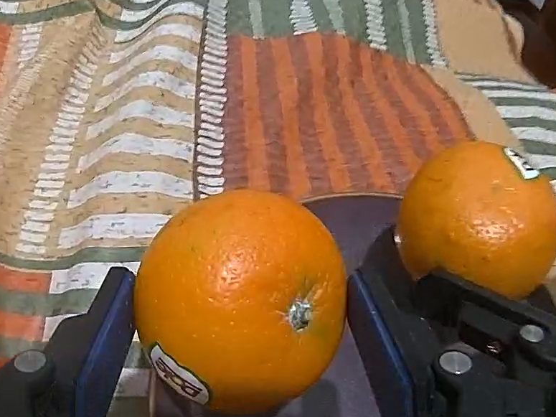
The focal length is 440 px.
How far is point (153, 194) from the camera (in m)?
0.21
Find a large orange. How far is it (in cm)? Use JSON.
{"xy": [242, 288], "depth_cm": 9.7}
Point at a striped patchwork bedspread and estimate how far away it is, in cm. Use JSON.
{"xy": [98, 54], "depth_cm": 29.6}
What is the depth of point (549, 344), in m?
0.09
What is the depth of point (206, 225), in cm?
10.6
